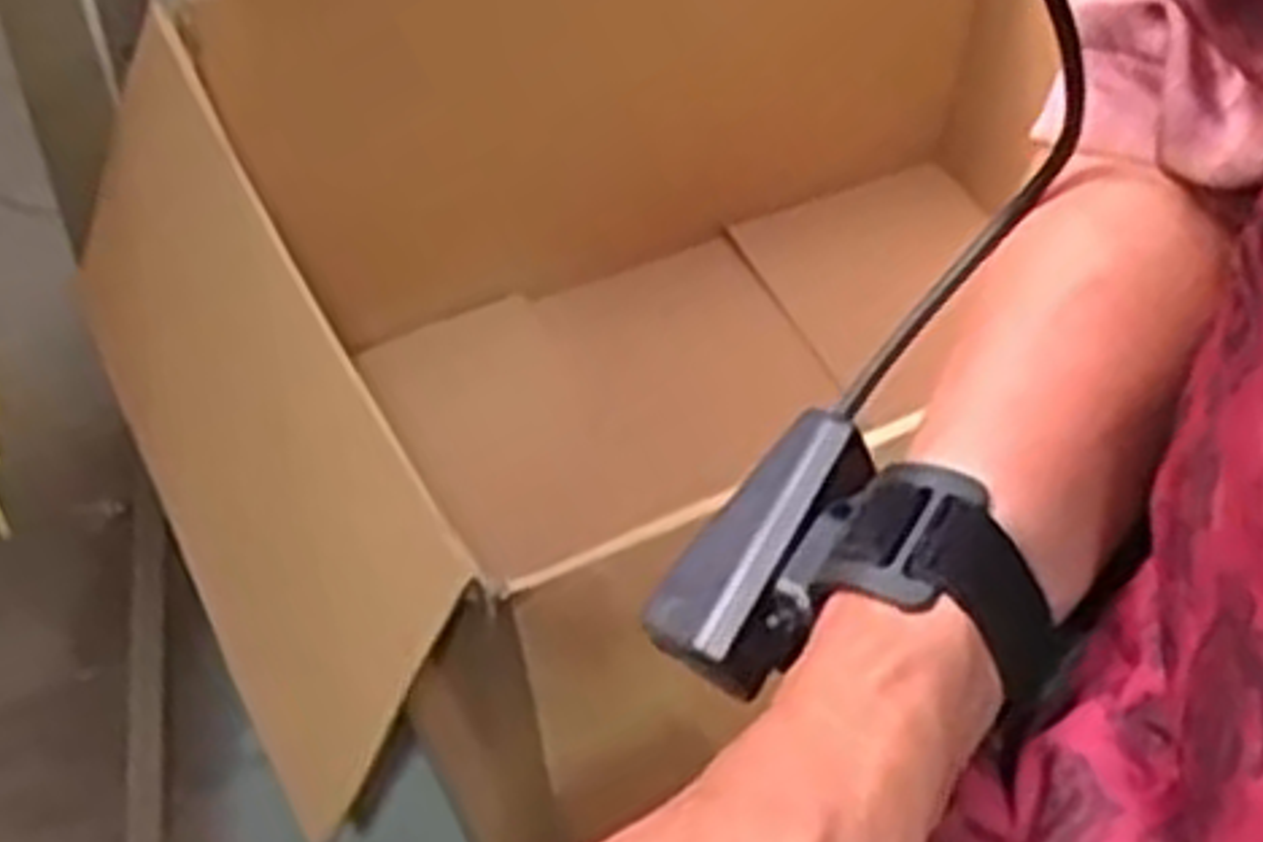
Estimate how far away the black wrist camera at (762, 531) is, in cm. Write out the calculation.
Opposite edges: (851, 418), (681, 662)
True span ≈ 7.3 cm
Apparent span = √((851 − 681)² + (662 − 418)²) = 297 px
Focal length ≈ 1640 px
Distance from the camera = focal length × true span ÷ apparent span = 1640 × 7.3 ÷ 297 = 40.3 cm
